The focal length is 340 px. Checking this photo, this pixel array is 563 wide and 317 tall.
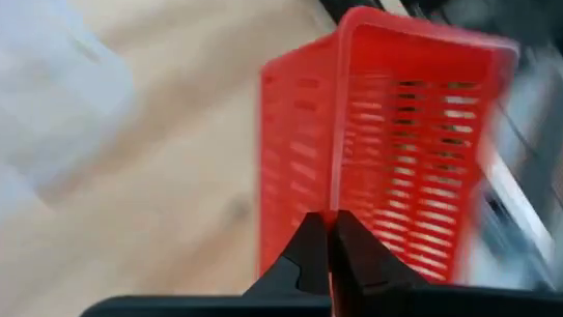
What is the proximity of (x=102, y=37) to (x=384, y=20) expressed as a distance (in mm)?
288

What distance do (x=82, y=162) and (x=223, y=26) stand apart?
0.212 metres

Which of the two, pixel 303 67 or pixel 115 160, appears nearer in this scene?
pixel 303 67

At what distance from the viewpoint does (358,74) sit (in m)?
0.179

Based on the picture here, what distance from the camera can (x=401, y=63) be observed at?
0.163m

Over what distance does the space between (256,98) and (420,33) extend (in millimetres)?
267

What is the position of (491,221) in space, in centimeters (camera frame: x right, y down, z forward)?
(33.9, 10.1, 53.3)

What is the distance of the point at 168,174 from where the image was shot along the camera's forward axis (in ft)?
0.997

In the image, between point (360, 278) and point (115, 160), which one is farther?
point (115, 160)

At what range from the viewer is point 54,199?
0.834ft

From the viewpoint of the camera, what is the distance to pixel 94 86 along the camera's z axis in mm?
295

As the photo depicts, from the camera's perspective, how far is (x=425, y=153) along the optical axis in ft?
0.586

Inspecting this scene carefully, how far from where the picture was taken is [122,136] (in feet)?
0.964

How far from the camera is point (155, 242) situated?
0.281 meters

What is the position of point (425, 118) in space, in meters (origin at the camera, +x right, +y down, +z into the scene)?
(0.076, -0.021, 0.176)

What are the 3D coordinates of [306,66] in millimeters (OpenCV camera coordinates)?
(9, -31, 117)

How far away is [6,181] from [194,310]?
283mm

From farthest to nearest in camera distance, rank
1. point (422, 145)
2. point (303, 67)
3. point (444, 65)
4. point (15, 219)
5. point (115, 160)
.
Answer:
point (115, 160) > point (15, 219) > point (422, 145) > point (444, 65) > point (303, 67)

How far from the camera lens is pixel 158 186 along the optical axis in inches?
11.65

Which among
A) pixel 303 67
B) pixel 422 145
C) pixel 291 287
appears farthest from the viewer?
pixel 422 145

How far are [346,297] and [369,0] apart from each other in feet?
1.582

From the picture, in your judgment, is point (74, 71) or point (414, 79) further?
point (74, 71)

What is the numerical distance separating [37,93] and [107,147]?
6.6 centimetres
